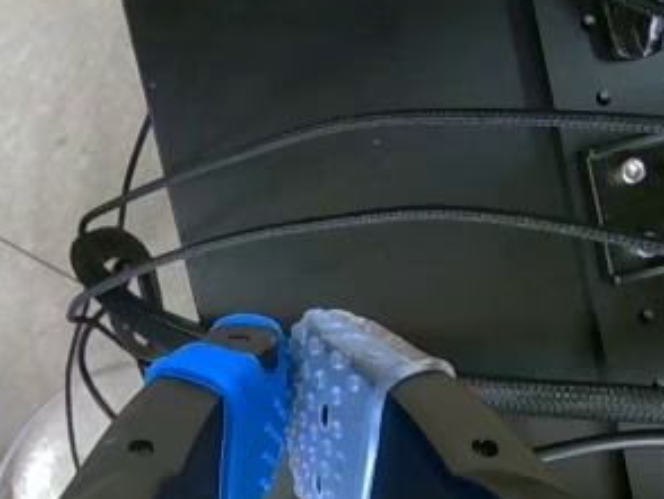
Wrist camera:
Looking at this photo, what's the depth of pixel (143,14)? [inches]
~13.7 in
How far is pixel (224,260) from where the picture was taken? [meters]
~0.357 m
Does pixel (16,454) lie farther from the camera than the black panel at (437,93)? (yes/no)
Yes
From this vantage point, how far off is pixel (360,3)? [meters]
~0.361 m
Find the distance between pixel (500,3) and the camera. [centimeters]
~36.9 cm
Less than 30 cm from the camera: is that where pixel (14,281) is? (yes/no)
No
